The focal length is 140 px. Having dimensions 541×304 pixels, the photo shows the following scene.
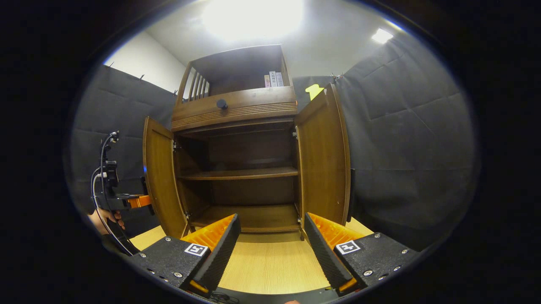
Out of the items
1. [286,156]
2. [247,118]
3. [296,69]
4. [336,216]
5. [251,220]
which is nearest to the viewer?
[336,216]

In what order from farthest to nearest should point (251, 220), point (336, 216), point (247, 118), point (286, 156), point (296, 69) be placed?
1. point (296, 69)
2. point (286, 156)
3. point (251, 220)
4. point (247, 118)
5. point (336, 216)

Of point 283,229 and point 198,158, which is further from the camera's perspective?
point 198,158

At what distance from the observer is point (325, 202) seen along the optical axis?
0.30m

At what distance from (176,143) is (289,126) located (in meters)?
0.54

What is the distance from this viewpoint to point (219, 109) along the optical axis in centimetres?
49.0

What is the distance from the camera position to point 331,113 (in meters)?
0.24

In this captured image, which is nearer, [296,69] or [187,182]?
[187,182]

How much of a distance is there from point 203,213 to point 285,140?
0.70 meters

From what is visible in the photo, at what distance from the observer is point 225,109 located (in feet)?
1.60

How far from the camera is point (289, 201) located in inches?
32.28

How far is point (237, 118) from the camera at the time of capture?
484 millimetres

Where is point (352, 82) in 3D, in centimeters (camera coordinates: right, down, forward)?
(70.9, -72.8, 87.1)

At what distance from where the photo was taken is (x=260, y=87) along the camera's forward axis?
0.81m

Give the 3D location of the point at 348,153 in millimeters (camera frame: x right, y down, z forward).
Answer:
(139, -4, 217)

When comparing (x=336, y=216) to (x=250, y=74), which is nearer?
(x=336, y=216)

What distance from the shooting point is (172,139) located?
480 mm

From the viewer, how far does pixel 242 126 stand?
52.5 centimetres

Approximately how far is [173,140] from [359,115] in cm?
119.3

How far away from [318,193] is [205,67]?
1.02 meters

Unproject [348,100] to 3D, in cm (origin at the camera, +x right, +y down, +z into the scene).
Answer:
(67.1, -54.0, 95.9)

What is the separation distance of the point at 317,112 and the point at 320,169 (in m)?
0.17

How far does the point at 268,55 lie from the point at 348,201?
3.021 ft
